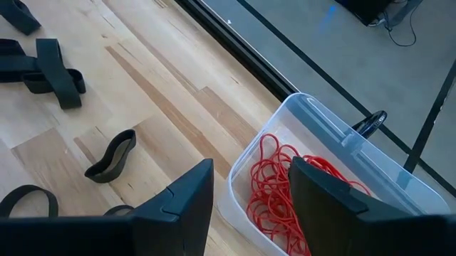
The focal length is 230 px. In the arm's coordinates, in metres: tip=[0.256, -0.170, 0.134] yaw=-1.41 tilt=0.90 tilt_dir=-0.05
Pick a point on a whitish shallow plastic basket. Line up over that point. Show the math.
Whitish shallow plastic basket: at (306, 126)
Where the gripper would land: (204, 215)
Offset right in the picture ≈ 0.134 m
Offset up in the picture ≈ 0.122 m
Picture right, in the arm's axes = (cos(yaw), sin(yaw)) = (cos(-1.41), sin(-1.41)) = (0.160, -0.987)
Picture up, in the arm's axes = (-sin(yaw), cos(yaw)) = (0.987, 0.160)
Move = offset right · picture right + offset up · picture up = 0.134 · (0.160, -0.987) + 0.122 · (0.987, 0.160) = (0.142, -0.113) m
Goal = tip + move = (0.256, -0.170) + (0.142, -0.113) = (0.398, -0.283) m
Length of the move = √(0.142² + (-0.113)²) = 0.181 m
Lined up to begin with (within 0.02 m)? 0.181 ≥ 0.02, so no
